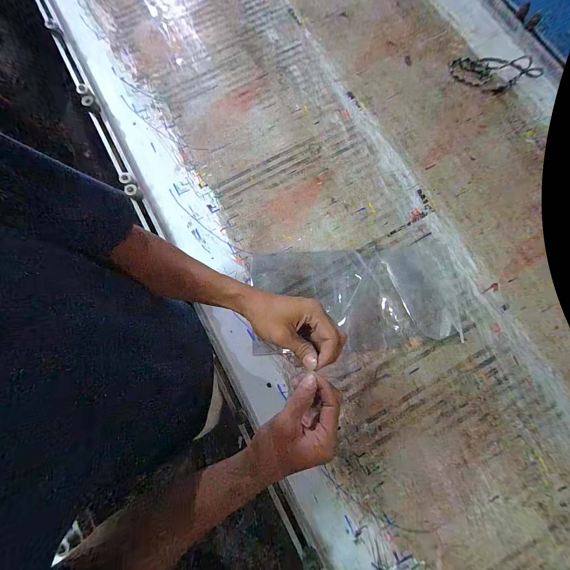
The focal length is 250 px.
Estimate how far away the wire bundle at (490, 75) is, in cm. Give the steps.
Opposite edges: (450, 75), (543, 74)
Actual span ≈ 26.2 cm
Span in pixels = √((543 − 450)² + (75 − 74)²) = 93 px
Depth = focal length × actual span ÷ span in pixels = 250 × 26.2 ÷ 93 = 70.4 cm
